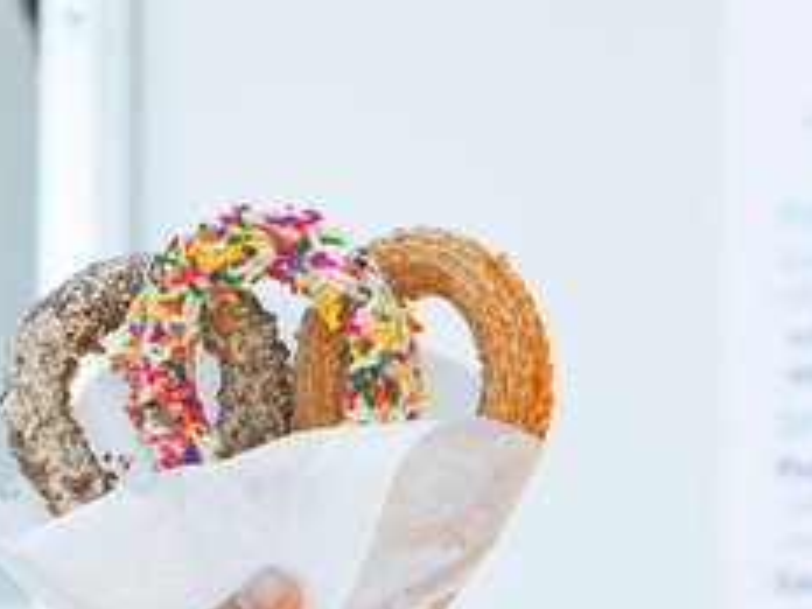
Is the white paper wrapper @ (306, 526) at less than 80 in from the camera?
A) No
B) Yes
B
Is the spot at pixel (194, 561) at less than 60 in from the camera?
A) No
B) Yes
B
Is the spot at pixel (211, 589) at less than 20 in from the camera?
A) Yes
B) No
B
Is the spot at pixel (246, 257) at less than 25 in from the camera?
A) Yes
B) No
B
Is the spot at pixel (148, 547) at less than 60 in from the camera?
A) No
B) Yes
B
